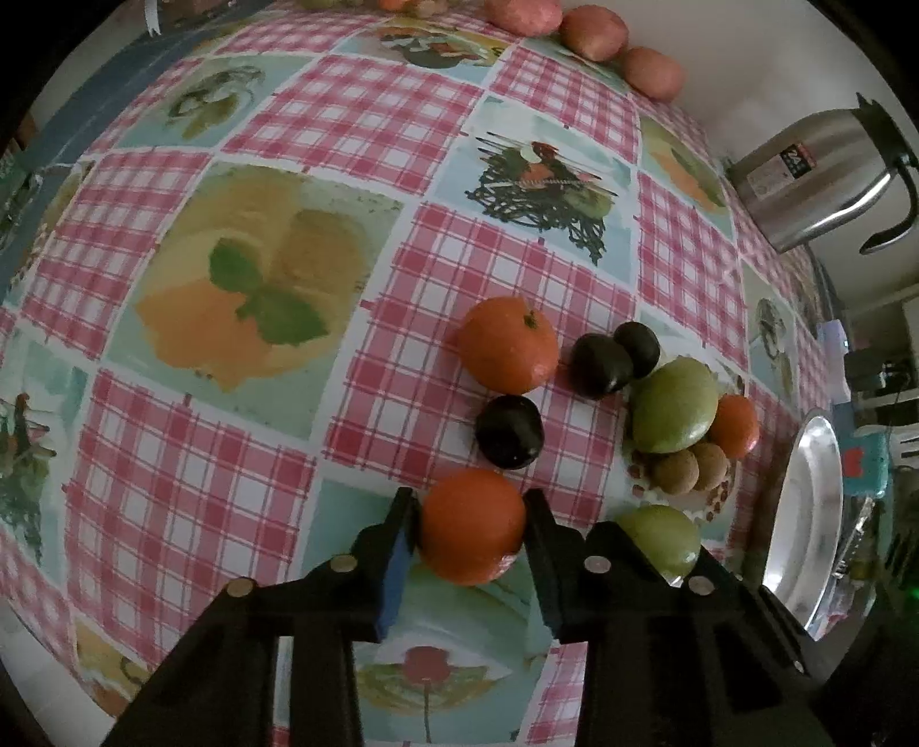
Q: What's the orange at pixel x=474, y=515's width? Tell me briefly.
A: Around 3.2 centimeters across.
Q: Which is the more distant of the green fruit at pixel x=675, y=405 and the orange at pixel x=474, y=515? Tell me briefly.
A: That's the green fruit.
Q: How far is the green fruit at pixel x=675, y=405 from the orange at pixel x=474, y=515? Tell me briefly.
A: It comes to 9.8 centimeters.
